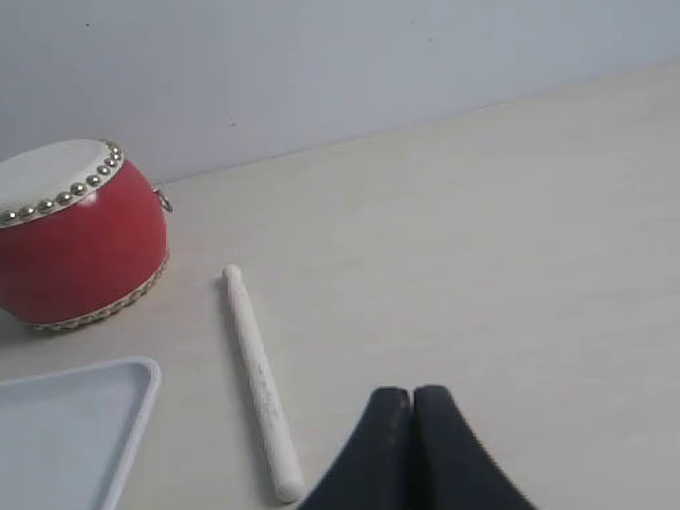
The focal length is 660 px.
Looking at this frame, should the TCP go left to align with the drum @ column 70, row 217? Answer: Yes
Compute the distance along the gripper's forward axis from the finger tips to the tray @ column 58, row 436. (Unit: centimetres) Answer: 22.9 cm
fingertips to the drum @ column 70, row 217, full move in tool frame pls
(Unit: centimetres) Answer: 21.5 cm left, 5.8 cm down, 31.6 cm forward
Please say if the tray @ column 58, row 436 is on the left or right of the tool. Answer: Left
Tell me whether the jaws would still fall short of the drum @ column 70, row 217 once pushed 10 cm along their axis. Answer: Yes
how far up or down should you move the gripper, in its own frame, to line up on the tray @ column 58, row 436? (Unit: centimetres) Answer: 16.3 cm down
